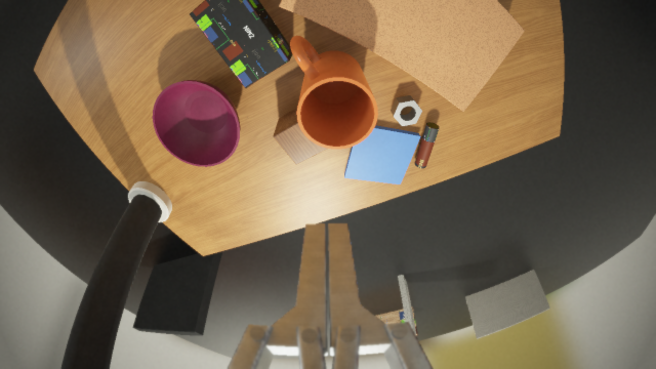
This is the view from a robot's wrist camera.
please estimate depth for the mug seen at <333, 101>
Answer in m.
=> Roughly 0.302m
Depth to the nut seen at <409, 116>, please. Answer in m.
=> Roughly 0.310m
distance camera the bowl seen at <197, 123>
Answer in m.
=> Roughly 0.314m
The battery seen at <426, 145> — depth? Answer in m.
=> Roughly 0.327m
